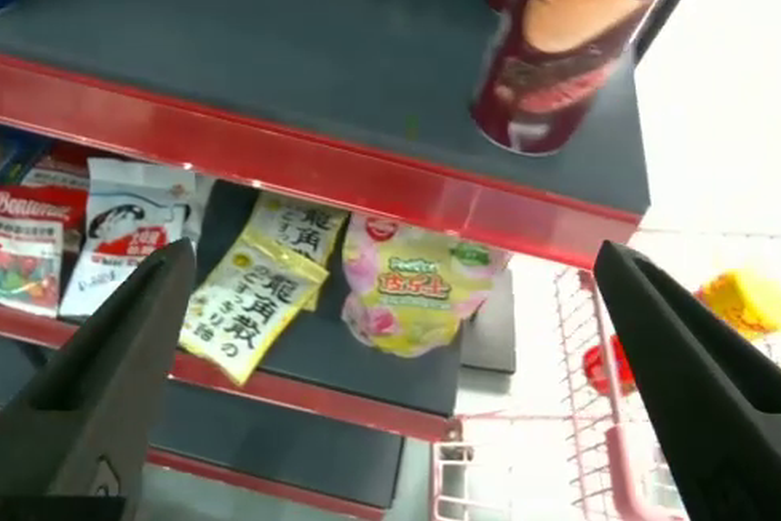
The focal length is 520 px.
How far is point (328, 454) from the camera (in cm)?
99.5
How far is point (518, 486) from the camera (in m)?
1.13
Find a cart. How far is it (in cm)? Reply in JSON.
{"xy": [622, 480], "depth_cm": 42.9}
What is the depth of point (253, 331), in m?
0.65
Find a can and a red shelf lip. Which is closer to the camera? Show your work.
Can: pixel (569, 26), depth ≈ 23.8 cm
Red shelf lip: pixel (69, 106), depth ≈ 30.5 cm
Depths: 23.8 < 30.5
Closer to the camera: can
